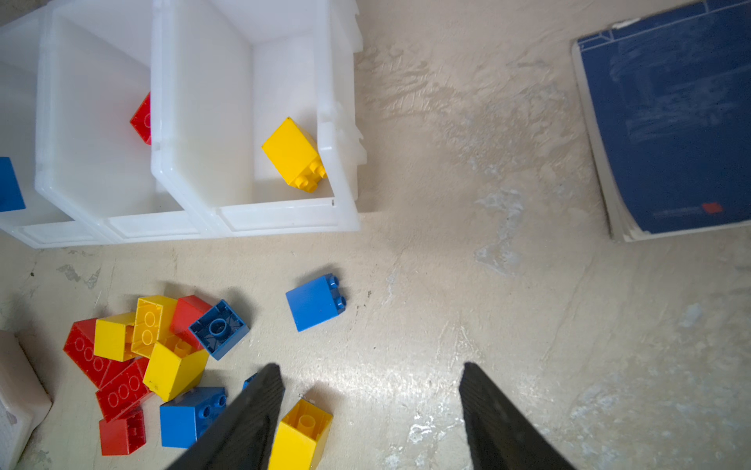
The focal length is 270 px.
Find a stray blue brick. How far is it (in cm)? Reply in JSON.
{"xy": [317, 302], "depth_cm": 21.1}
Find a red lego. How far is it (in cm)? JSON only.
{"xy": [121, 433], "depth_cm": 26.1}
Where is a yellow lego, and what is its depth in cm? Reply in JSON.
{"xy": [290, 147], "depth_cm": 19.9}
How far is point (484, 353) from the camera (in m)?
0.192
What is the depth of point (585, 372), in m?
0.175
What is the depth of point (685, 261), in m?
0.164
